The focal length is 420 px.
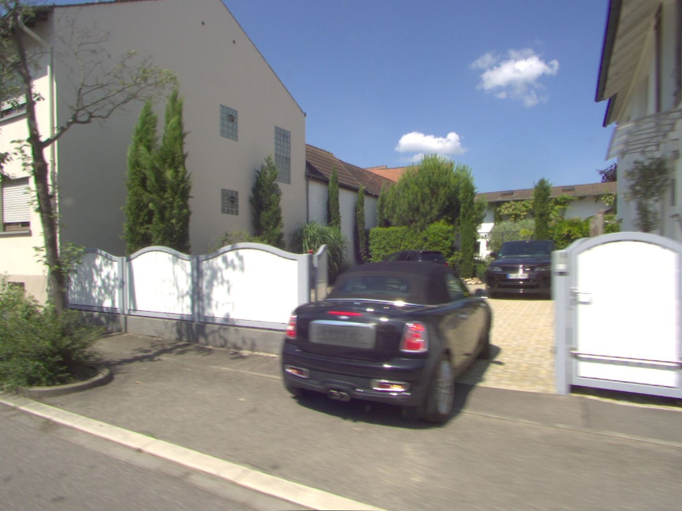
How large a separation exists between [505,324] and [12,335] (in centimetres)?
825

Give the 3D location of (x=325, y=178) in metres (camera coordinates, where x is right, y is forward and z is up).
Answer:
(-0.68, 18.29, 3.23)

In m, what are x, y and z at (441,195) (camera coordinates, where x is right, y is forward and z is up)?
(4.72, 19.92, 2.71)

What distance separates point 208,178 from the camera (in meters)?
12.9

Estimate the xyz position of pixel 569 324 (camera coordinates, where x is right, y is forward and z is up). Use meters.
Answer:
(2.35, 4.39, -0.68)

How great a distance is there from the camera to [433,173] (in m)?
20.5

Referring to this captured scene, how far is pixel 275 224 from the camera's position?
14.3 meters

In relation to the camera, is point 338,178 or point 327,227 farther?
point 338,178

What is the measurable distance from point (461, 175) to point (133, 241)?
610 inches

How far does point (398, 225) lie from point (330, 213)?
407 centimetres

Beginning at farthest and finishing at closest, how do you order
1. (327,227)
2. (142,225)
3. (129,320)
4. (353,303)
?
(327,227) → (142,225) → (129,320) → (353,303)

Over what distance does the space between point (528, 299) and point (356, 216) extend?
33.0ft

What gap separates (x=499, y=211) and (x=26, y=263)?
86.2ft

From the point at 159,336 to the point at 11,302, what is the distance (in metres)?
2.28

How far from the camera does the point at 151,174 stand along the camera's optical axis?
30.1ft

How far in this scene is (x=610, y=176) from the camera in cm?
5122

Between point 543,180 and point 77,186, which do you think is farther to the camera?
point 543,180

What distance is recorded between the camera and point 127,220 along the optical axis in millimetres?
10554

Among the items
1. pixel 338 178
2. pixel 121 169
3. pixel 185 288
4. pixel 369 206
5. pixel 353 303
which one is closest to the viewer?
pixel 353 303

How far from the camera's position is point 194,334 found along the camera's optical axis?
23.0 ft

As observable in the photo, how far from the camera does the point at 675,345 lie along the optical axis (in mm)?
4083

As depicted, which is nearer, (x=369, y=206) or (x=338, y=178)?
(x=338, y=178)

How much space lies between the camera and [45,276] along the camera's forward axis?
9492 millimetres
